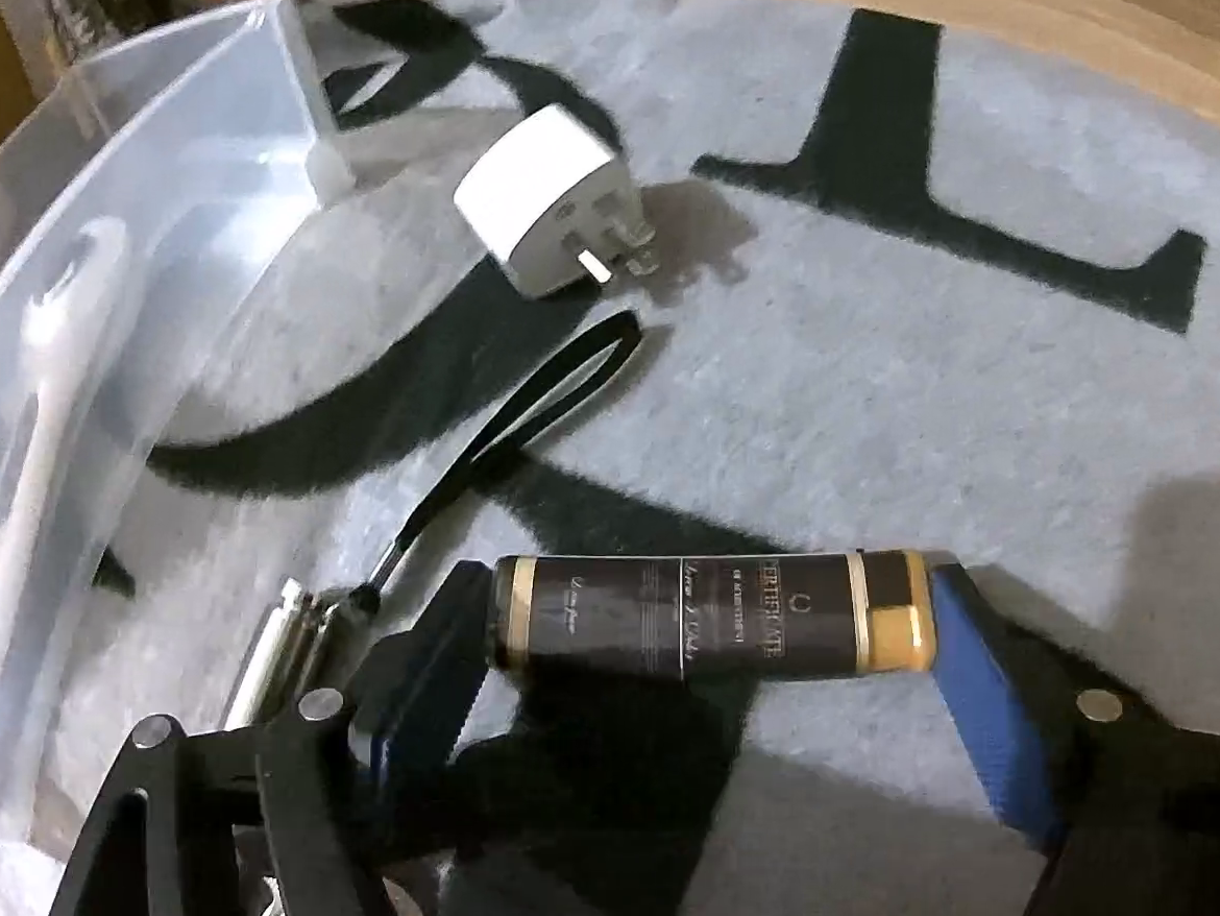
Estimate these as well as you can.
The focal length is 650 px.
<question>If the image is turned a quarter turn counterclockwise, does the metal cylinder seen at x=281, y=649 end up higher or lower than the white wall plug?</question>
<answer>lower</answer>
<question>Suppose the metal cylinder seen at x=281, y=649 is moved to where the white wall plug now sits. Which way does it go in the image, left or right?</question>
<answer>right</answer>
